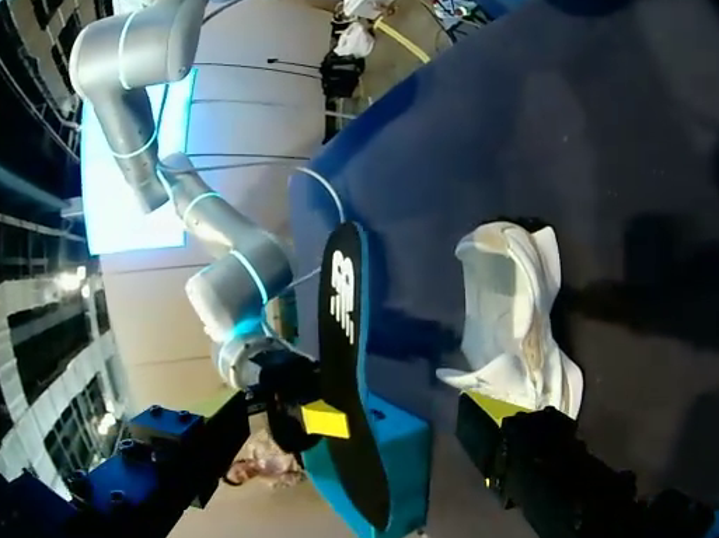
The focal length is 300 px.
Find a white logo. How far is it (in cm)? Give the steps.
Location: (344, 268)
Endpoints: (342, 255), (342, 328)
Apparent span = 328 − 255 = 73 px
Physical span ≈ 4.9 cm
Depth = focal length × physical span ÷ apparent span = 300 × 4.9 ÷ 73 = 20.1 cm
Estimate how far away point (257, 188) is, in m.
2.082
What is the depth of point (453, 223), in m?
0.418
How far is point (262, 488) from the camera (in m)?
1.859
